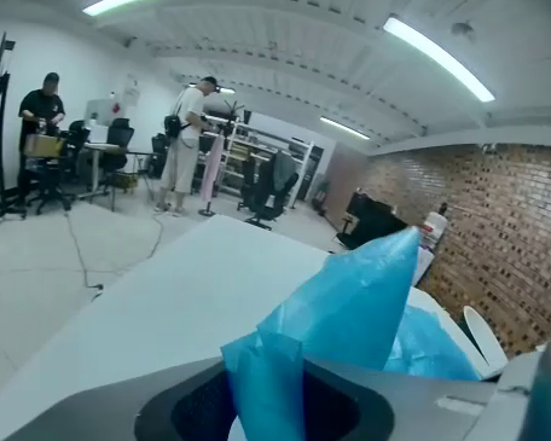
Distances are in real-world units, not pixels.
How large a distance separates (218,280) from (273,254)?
0.566 ft

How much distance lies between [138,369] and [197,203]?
3303mm

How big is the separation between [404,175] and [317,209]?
2.75 m

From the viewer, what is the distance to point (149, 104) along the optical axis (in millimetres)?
3306

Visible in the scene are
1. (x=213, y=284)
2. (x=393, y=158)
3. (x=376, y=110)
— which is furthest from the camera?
(x=393, y=158)

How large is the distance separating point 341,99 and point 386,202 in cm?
225.7

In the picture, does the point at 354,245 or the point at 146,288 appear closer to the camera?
the point at 146,288

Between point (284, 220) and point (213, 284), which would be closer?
point (213, 284)

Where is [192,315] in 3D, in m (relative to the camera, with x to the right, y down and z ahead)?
(-0.101, 0.115, 0.188)

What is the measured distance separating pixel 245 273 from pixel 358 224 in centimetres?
289.6

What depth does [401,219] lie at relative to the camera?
2850 mm

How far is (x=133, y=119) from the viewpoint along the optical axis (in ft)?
10.03

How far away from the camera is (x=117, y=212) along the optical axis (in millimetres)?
1868

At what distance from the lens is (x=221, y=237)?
1.310ft

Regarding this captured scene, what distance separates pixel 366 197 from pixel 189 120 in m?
3.20

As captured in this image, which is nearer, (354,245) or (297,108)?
(354,245)

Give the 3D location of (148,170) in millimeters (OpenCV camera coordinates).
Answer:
(-3194, -1402, 4060)

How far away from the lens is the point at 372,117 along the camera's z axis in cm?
361.4

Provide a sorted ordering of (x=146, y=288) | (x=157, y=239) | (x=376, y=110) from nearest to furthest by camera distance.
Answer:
(x=146, y=288), (x=157, y=239), (x=376, y=110)

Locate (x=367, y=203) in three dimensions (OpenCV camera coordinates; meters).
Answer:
(1.586, -0.327, 3.053)

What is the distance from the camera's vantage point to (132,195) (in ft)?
8.27

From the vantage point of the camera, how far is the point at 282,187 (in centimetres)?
219.5

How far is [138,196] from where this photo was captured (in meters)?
2.55
